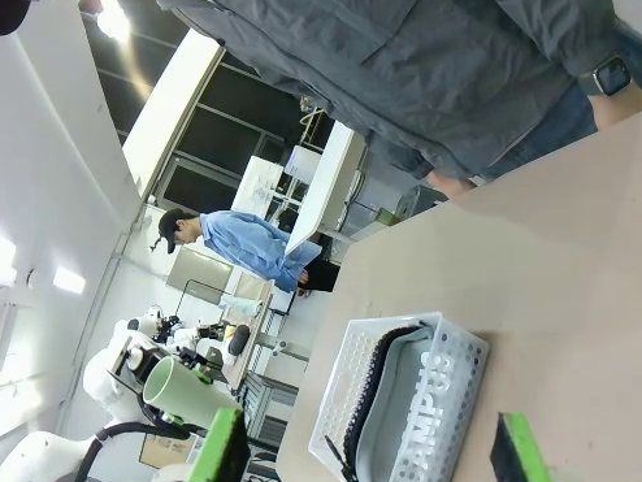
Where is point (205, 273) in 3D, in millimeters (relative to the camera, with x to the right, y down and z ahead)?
(-1553, 424, 6259)

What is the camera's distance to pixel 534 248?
505mm

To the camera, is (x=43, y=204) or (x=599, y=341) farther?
(x=43, y=204)

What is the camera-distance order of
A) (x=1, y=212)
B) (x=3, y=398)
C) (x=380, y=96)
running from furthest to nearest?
(x=3, y=398), (x=1, y=212), (x=380, y=96)

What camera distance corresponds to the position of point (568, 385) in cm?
37.1

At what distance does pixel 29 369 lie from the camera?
406.3 cm

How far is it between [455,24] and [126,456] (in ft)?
17.11

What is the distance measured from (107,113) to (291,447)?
4.24m

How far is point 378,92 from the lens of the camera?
54.6 cm

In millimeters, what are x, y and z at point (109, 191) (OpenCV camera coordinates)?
(-2506, -619, 5262)

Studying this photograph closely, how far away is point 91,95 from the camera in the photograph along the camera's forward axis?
12.372 ft

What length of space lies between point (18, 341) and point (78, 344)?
6.866 feet

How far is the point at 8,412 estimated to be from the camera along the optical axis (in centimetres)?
364.7

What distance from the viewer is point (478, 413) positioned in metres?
0.47

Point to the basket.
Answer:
[425, 409]

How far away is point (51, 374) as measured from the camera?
4736 mm

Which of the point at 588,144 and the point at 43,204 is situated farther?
the point at 43,204

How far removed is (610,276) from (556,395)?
11.9 centimetres
